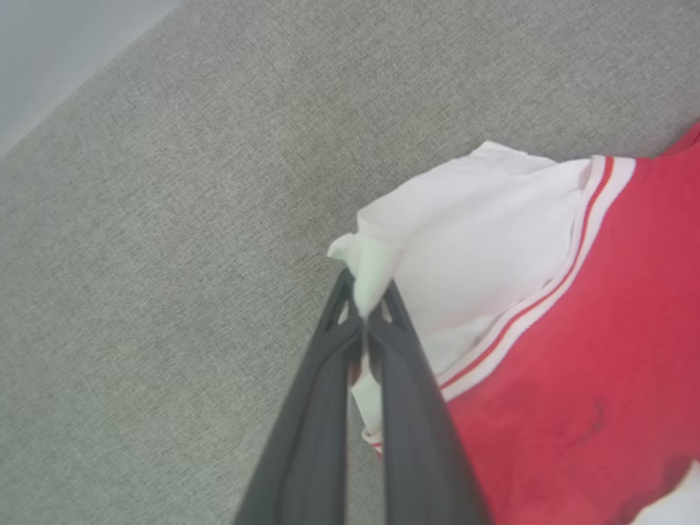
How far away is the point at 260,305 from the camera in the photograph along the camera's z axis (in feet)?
0.590

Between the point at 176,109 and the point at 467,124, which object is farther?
the point at 176,109

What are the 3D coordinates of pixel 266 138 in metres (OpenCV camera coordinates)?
(-0.042, -0.063, 0.182)

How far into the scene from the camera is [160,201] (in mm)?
189

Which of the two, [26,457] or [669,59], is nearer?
[669,59]

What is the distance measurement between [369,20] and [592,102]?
0.120 m

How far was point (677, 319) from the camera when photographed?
0.159 m

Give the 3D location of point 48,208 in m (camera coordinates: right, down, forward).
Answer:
(-0.164, -0.030, 0.200)

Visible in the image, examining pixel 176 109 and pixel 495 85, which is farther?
pixel 176 109

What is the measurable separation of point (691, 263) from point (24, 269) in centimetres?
34.7

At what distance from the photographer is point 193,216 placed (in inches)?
7.34

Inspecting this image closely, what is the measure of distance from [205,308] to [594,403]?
0.643 ft

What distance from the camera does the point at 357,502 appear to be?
0.571 ft

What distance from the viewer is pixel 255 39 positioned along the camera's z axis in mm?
187

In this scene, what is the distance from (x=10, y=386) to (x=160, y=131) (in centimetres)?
15.9

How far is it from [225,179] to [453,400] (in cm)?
15.8

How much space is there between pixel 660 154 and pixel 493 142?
84 mm

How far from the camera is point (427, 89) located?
172 millimetres

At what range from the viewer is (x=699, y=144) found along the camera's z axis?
154mm

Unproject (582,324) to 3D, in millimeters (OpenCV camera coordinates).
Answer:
(116, 31, 169)

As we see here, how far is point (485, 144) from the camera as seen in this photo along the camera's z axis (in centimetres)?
16.7
